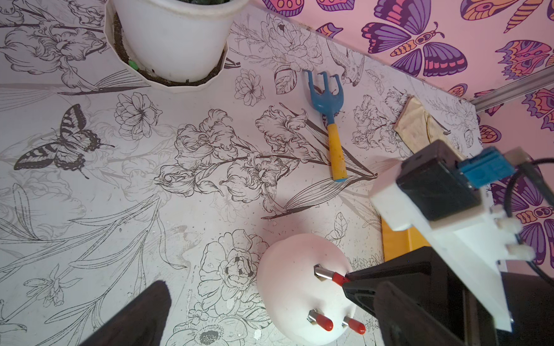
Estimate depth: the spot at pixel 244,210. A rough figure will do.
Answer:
Estimated at 32 centimeters.
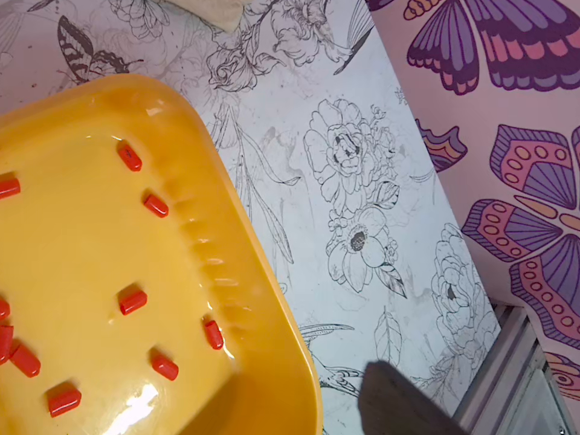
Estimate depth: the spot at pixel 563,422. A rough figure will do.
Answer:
Estimated at 66 centimeters.
